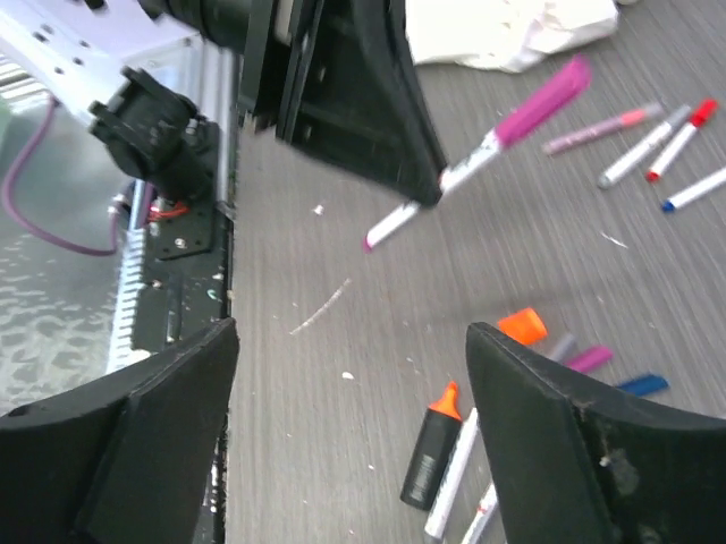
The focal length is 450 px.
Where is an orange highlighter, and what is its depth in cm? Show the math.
Location: (437, 435)
Edge pixels: (414, 507), (455, 383)
Apparent size = sqrt((455 - 414)^2 + (507 - 383)^2) = 131 px
True size: about 9.9 cm
Depth = focal length * true size / apparent size = 450 * 9.9 / 131 = 34.0 cm
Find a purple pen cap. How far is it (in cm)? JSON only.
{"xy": [593, 357], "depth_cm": 35.1}
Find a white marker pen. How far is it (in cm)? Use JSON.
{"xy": [633, 158], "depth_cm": 42.2}
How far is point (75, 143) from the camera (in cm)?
64.8
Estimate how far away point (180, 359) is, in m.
0.10
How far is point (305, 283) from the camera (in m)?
0.45
